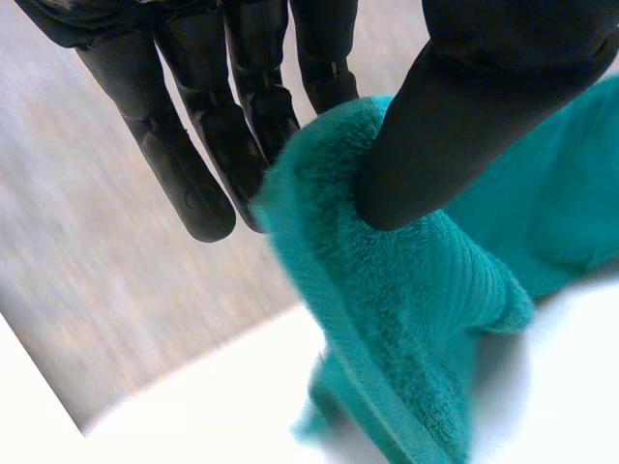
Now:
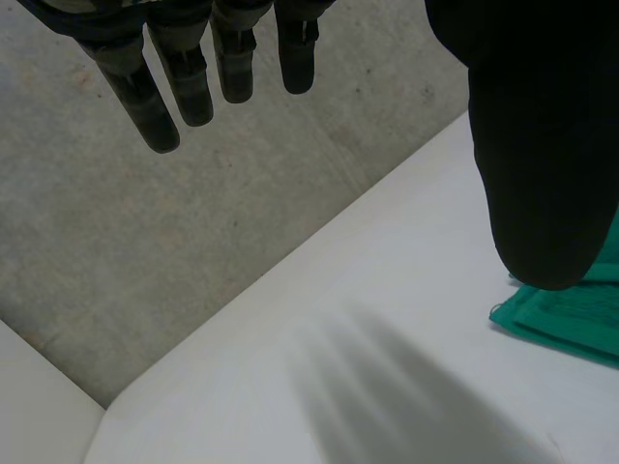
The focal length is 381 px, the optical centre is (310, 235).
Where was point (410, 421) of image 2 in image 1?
out of view
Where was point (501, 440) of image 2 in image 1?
out of view
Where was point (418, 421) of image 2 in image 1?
out of view
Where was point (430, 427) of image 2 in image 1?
out of view
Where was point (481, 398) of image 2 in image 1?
out of view
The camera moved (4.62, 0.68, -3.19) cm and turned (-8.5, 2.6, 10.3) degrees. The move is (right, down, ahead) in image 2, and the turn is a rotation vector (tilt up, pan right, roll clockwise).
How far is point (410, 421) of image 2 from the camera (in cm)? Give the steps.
In image 1: out of view, so can't triangulate
Depth ≈ 23.5 cm
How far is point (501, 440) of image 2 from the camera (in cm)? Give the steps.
In image 1: out of view, so can't triangulate
Depth ≈ 19.5 cm
